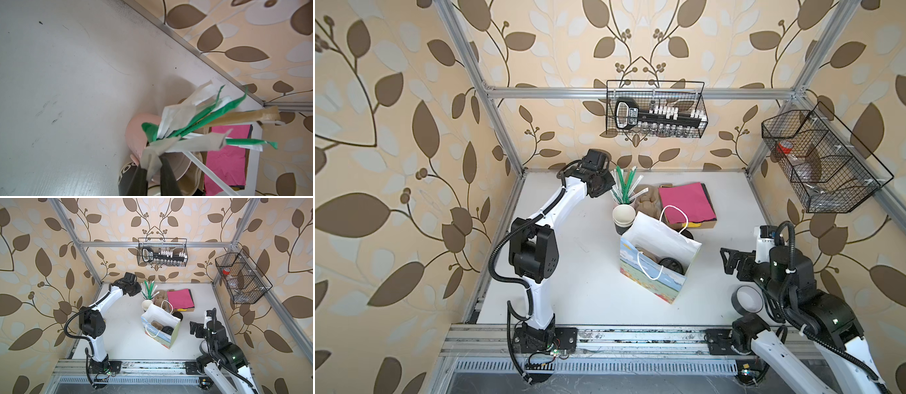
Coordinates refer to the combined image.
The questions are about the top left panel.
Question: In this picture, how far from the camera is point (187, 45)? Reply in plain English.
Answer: Maybe 37.1 cm.

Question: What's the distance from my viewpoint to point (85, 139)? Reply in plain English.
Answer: Point (85, 139) sits about 22.3 cm away.

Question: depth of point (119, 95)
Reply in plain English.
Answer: The depth is 25.6 cm.

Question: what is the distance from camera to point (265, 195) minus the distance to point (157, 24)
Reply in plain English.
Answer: 22.1 cm behind.

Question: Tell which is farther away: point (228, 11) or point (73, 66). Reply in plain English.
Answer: Point (228, 11) is the farther one.

